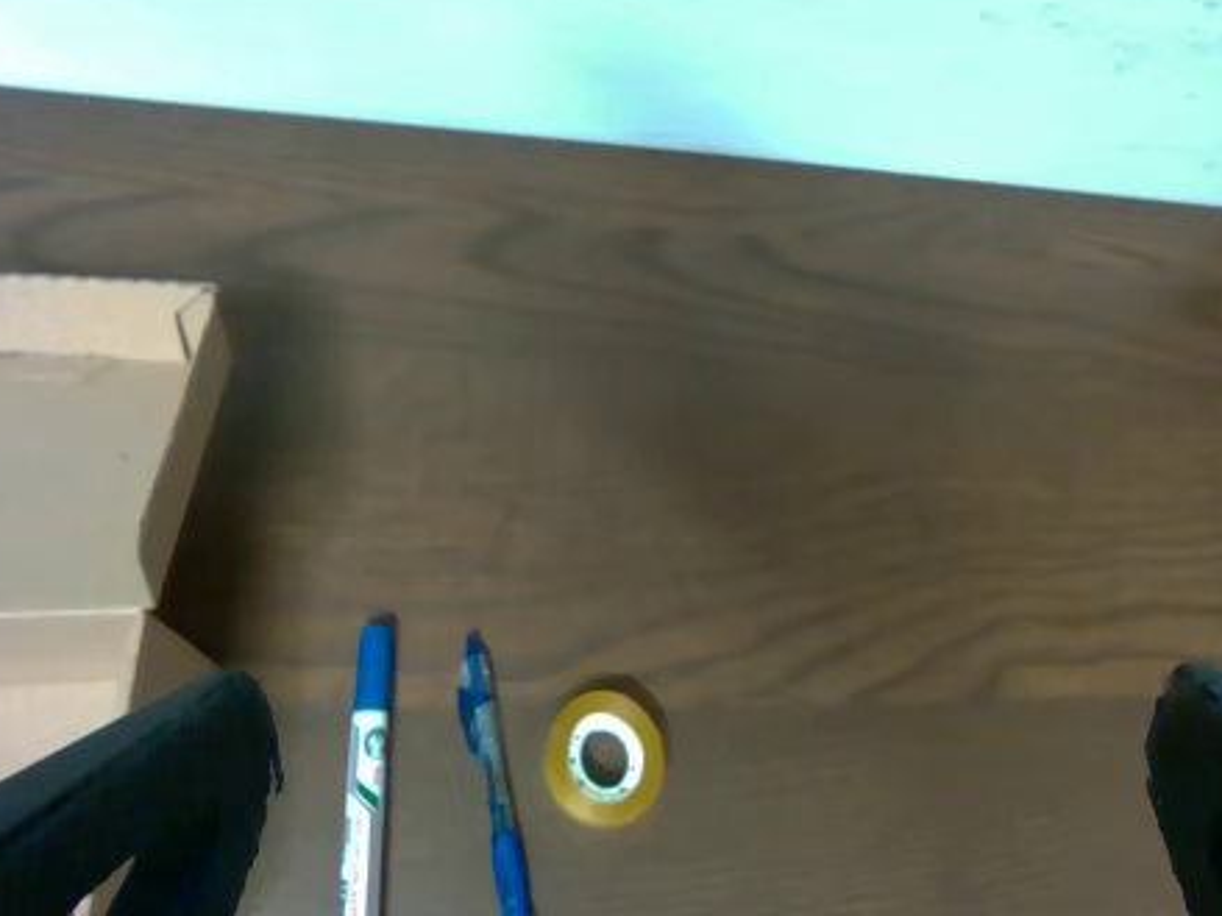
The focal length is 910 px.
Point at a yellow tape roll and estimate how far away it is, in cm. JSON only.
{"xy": [605, 794], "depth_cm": 39.8}
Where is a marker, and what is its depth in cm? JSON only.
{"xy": [374, 675], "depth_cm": 40.8}
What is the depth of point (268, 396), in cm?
46.7
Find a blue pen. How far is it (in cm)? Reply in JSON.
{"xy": [480, 722], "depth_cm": 41.3}
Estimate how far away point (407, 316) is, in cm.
50.4
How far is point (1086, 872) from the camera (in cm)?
43.8
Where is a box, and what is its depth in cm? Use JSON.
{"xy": [23, 388], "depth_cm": 37.8}
